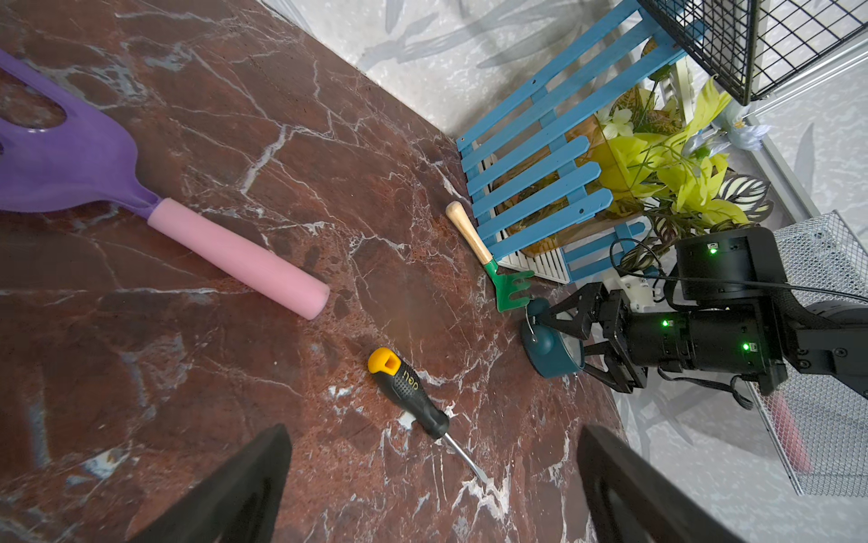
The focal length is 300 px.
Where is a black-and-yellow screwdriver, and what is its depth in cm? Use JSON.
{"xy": [396, 378], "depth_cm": 22.5}
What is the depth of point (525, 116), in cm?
42.0
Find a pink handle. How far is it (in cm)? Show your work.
Pixel: (236, 255)
Opposite edges: (229, 273), (248, 241)
Apparent size = sqrt((248 - 229)^2 + (273 - 241)^2) = 37 px
Real size ≈ 2.1 cm
Depth = focal length * real size / apparent size = 300 * 2.1 / 37 = 17.0 cm
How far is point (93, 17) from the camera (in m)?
0.19
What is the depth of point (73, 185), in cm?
14.4
